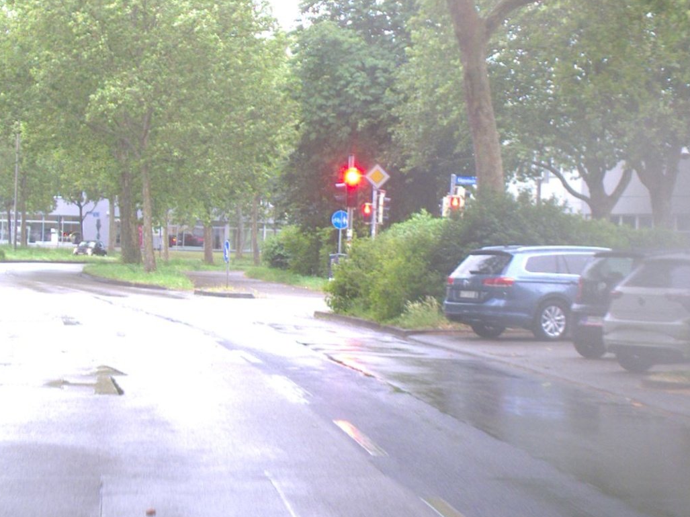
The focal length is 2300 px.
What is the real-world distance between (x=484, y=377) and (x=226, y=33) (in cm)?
4492

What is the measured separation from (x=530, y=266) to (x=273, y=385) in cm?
1404

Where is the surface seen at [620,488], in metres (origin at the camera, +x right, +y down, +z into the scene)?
(1.64, 1.36, 13.80)

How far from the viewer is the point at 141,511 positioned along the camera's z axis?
11988mm

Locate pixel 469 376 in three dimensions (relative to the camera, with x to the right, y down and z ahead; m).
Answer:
(1.91, 1.80, 35.52)

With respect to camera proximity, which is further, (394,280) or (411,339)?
(394,280)

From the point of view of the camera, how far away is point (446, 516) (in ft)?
39.3

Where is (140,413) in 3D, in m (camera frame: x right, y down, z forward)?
(-1.64, 1.24, 18.44)

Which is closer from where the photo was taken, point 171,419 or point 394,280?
point 171,419

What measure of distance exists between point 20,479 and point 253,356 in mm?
13264

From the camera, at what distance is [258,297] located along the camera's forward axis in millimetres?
61971

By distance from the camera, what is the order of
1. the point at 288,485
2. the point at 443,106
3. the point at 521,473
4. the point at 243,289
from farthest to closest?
the point at 443,106, the point at 243,289, the point at 521,473, the point at 288,485

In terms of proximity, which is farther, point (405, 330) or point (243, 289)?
point (243, 289)

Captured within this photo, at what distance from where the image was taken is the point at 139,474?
13976mm

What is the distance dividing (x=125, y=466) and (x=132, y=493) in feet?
5.70

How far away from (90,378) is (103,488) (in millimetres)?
9633

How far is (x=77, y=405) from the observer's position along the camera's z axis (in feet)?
62.4

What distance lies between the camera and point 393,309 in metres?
40.3

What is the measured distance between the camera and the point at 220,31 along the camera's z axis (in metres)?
78.5

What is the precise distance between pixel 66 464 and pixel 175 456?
831mm

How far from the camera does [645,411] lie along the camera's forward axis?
26.9m

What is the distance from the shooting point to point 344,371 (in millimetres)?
24868

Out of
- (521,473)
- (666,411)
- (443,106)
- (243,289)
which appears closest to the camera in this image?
(521,473)
